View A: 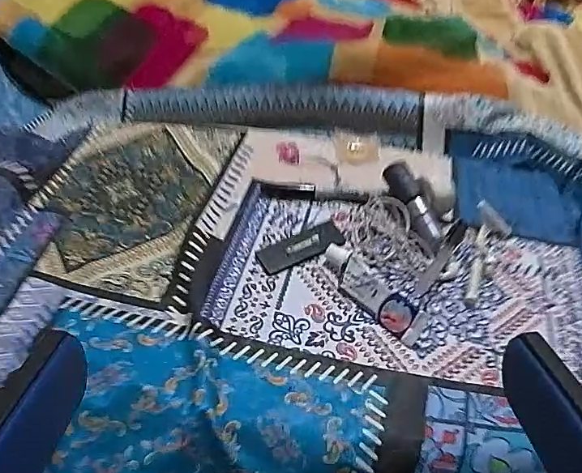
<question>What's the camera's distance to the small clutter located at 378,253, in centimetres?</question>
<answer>Looking through the camera, the small clutter located at 378,253 is about 40.9 centimetres away.</answer>
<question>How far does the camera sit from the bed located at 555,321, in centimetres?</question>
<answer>Looking through the camera, the bed located at 555,321 is about 36.6 centimetres away.</answer>
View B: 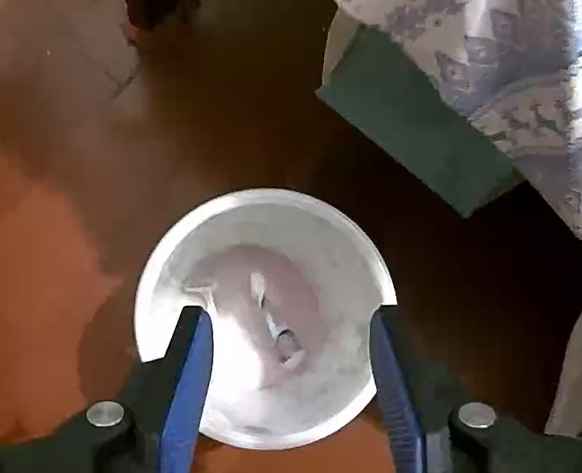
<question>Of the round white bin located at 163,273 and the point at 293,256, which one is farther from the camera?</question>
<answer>Comparing the round white bin located at 163,273 and the point at 293,256, the more distant object is the point at 293,256.</answer>
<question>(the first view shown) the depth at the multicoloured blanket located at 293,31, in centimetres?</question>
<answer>Judging by eye, the multicoloured blanket located at 293,31 is 67.5 centimetres from the camera.</answer>
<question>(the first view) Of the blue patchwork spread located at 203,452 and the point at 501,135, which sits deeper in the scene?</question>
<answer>As for the blue patchwork spread located at 203,452 and the point at 501,135, the farther away is the point at 501,135.</answer>
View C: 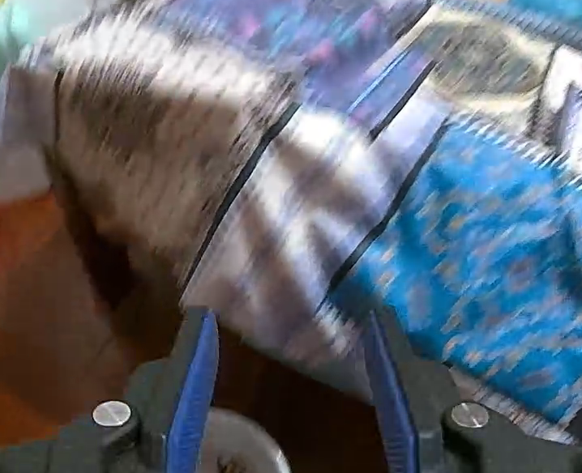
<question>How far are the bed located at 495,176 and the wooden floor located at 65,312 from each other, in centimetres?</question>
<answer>The bed located at 495,176 and the wooden floor located at 65,312 sit about 69.3 centimetres from each other.</answer>
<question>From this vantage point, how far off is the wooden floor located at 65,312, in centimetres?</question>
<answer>Measured from the camera, the wooden floor located at 65,312 is 77.2 centimetres away.</answer>
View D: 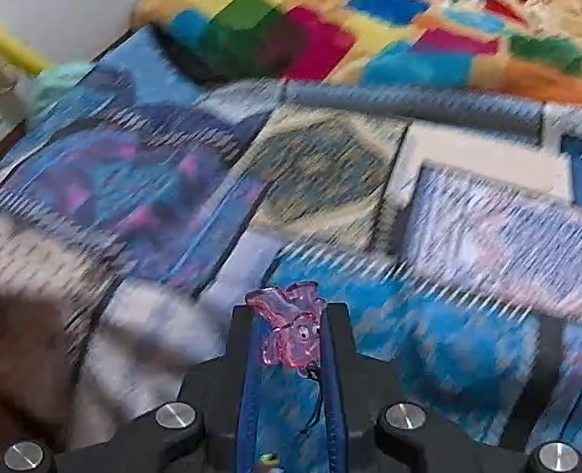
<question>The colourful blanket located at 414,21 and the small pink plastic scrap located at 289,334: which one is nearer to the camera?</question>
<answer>When the colourful blanket located at 414,21 and the small pink plastic scrap located at 289,334 are compared by distance to the camera, the closer is the small pink plastic scrap.</answer>
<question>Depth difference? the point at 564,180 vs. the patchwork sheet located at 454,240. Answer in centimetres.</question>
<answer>The range offset of the point at 564,180 beyond the patchwork sheet located at 454,240 is 7.2 centimetres.</answer>
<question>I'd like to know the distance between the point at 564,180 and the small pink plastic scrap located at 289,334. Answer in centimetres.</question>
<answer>The small pink plastic scrap located at 289,334 lies at a distance from the point at 564,180 of about 54.8 centimetres.</answer>
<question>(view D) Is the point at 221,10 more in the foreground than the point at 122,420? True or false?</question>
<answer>False</answer>
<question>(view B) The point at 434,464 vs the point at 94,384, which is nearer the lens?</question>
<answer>Measured from the camera, the closer of the point at 434,464 and the point at 94,384 is the point at 434,464.</answer>
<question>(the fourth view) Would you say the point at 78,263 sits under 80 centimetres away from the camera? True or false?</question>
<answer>True</answer>
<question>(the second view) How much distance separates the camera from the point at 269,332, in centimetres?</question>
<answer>The depth of the point at 269,332 is 48.7 centimetres.</answer>
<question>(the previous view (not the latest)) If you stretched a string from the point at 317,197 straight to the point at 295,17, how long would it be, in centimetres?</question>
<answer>The actual distance between the point at 317,197 and the point at 295,17 is close to 20.8 centimetres.</answer>
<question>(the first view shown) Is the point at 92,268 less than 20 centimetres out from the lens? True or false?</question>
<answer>False</answer>
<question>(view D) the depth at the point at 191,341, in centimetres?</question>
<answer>Along the camera's viewing axis, the point at 191,341 is 39.1 centimetres out.</answer>
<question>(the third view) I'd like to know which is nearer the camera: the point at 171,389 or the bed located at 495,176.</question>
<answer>Depth-wise, of the point at 171,389 and the bed located at 495,176, the nearer is the point at 171,389.</answer>
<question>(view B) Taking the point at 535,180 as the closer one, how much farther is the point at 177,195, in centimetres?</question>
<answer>Relative to the camera, the point at 177,195 is deeper than the point at 535,180 by 27.0 centimetres.</answer>
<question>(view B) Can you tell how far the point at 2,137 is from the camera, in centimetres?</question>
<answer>The range from the camera to the point at 2,137 is 50.4 centimetres.</answer>
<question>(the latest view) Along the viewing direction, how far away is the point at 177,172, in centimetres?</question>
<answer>Seen from the camera, the point at 177,172 lies at a depth of 48.3 centimetres.</answer>
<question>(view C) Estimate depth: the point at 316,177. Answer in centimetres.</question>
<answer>Relative to the camera, the point at 316,177 sits at a depth of 37.7 centimetres.</answer>
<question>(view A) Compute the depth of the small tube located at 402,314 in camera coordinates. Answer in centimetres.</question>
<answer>Looking through the camera, the small tube located at 402,314 is about 35.2 centimetres away.</answer>
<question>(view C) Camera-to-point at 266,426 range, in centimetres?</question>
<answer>The picture puts the point at 266,426 at a depth of 70.6 centimetres.</answer>
